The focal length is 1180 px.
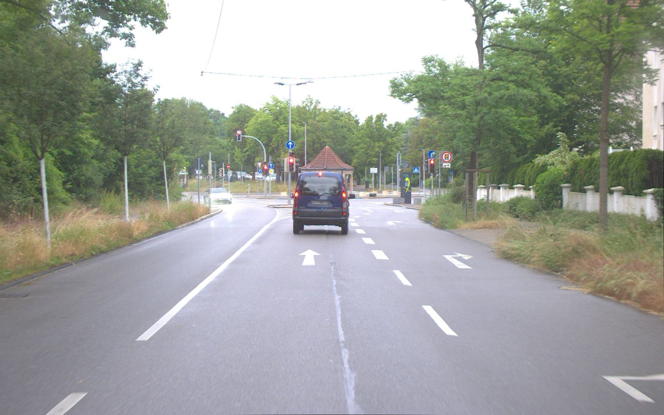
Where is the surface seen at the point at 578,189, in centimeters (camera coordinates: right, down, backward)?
(954, -53, -4537)

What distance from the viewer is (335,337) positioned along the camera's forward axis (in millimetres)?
12276

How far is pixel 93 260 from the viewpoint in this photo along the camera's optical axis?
25287 mm

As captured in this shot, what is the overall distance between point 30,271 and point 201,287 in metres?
4.09

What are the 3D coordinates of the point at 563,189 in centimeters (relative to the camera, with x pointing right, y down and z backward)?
(910, -54, -4617)

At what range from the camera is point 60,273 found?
21.8 meters

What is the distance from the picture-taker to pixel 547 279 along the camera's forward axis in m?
21.1

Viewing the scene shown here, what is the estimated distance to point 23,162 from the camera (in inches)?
1759

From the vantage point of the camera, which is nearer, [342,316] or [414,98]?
[342,316]

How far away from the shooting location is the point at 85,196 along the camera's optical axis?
173 feet

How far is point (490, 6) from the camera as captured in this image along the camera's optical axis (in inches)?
1741

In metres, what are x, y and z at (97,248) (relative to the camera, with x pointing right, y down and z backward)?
(-5.12, 1.00, -26.13)

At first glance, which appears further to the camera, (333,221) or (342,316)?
(333,221)

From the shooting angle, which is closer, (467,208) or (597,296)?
(597,296)

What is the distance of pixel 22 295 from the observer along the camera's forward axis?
18007mm

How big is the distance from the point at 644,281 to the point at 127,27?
25754 mm

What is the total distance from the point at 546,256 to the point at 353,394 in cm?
1357

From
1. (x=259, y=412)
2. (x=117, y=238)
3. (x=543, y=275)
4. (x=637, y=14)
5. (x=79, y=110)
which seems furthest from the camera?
(x=117, y=238)

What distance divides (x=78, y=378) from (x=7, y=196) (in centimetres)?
3447

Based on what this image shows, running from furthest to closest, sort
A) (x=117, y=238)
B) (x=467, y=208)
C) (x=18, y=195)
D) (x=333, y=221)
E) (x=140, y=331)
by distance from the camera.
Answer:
(x=467, y=208), (x=18, y=195), (x=333, y=221), (x=117, y=238), (x=140, y=331)

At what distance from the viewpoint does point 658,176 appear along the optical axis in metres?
35.1

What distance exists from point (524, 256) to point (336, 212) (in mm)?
10307

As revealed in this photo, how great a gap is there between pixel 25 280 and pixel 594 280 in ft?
30.2
